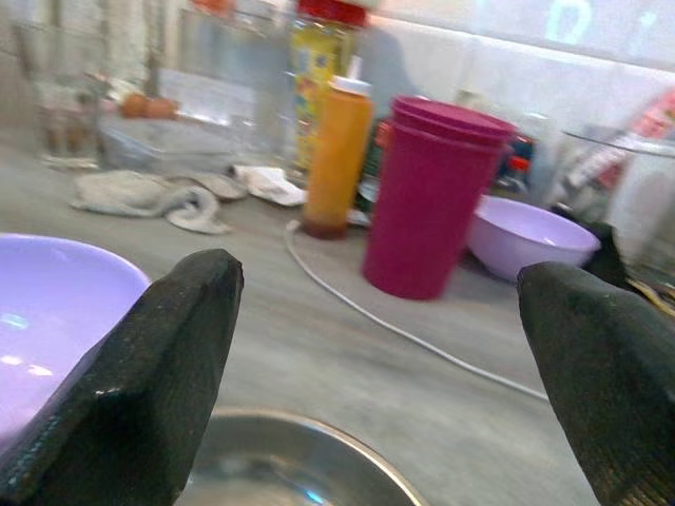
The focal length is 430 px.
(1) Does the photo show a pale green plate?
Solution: No.
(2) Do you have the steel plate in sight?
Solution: Yes.
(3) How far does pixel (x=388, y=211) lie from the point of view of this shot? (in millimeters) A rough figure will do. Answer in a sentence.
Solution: The depth is 372 mm.
